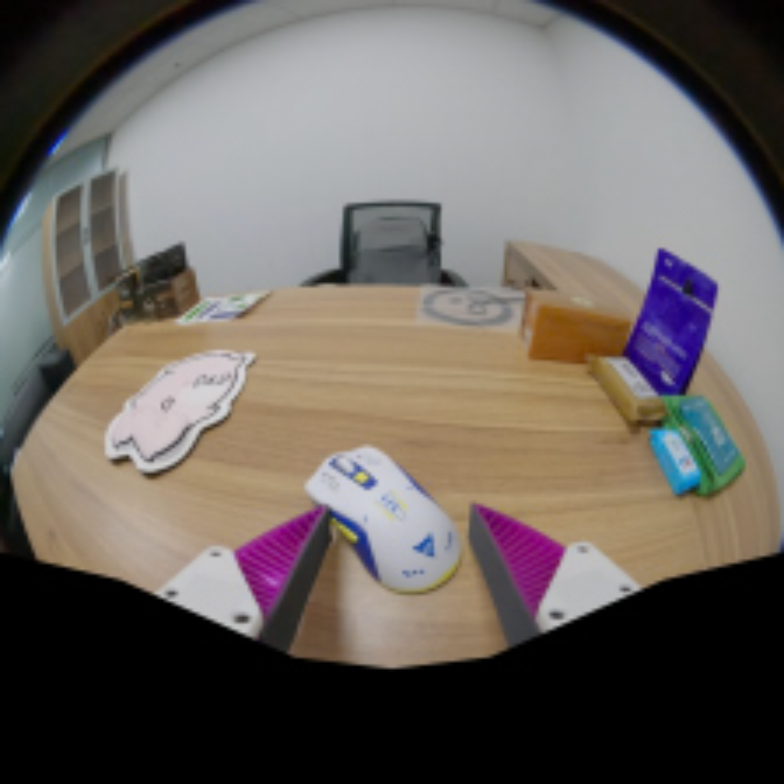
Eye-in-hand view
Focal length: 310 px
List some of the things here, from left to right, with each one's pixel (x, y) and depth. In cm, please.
pink cartoon mouse pad: [159, 425], 25.9 cm
brown cardboard box: [176, 295], 54.4 cm
brown small box: [183, 285], 56.3 cm
colorful paper card: [229, 306], 56.9 cm
black office chair: [383, 243], 107.4 cm
white computer mouse: [400, 533], 16.5 cm
gray printed mat: [439, 306], 50.2 cm
wooden cabinet: [519, 271], 94.6 cm
brown small box: [561, 327], 33.5 cm
brown small box: [624, 386], 26.5 cm

